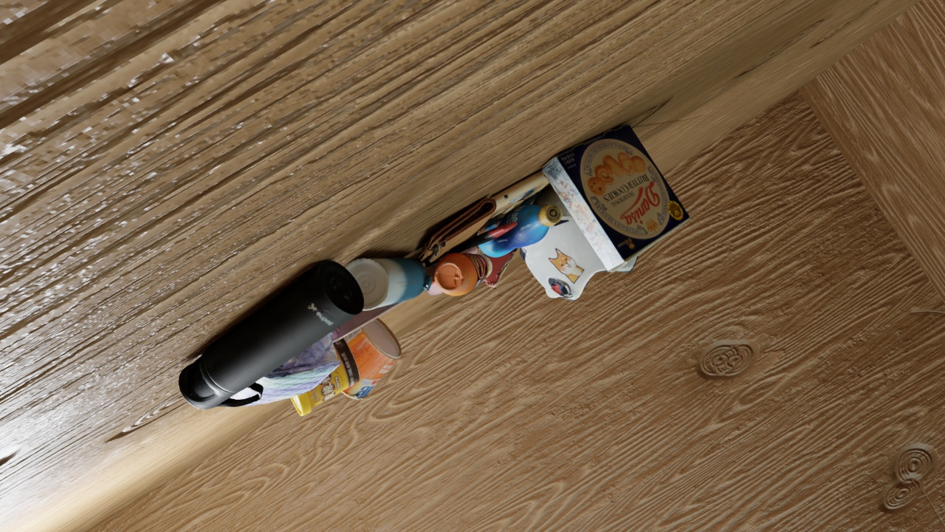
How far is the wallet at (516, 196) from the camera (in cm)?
101.8
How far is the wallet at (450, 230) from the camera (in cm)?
98.2
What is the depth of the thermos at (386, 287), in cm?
91.7
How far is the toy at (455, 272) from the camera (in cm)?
126.5
